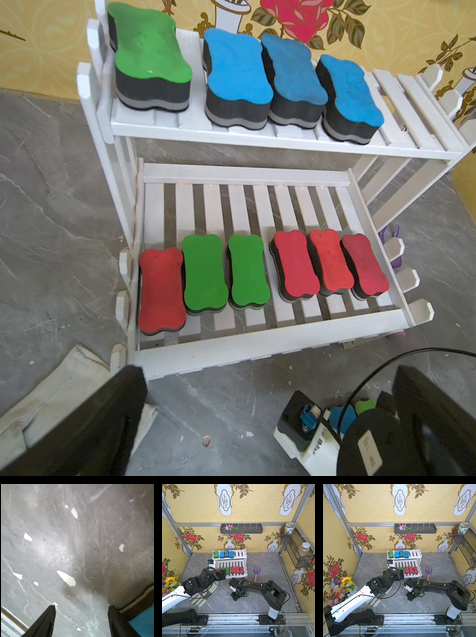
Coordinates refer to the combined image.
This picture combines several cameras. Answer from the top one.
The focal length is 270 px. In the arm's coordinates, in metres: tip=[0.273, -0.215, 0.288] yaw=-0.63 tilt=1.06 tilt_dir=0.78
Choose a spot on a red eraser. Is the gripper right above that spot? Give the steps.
Red eraser: at (161, 288)
Spot straight below the gripper: (203, 401)
Offset right in the picture ≈ -0.057 m
Offset up in the picture ≈ 0.076 m
Picture right, in the arm's axes = (cos(yaw), sin(yaw)) = (cos(-0.63), sin(-0.63)) = (0.808, -0.589)
Picture up, in the arm's axes = (-sin(yaw), cos(yaw)) = (0.589, 0.808)
Move = offset right × picture right + offset up × picture up = -0.057 × (0.808, -0.589) + 0.076 × (0.589, 0.808) = (-0.001, 0.095) m
New position = tip + move = (0.273, -0.215) + (-0.001, 0.095) = (0.272, -0.120) m
Distance to move = √((-0.001)² + 0.095²) = 0.095 m
Lined up (within 0.02 m)? 0.095 ≥ 0.02, so no
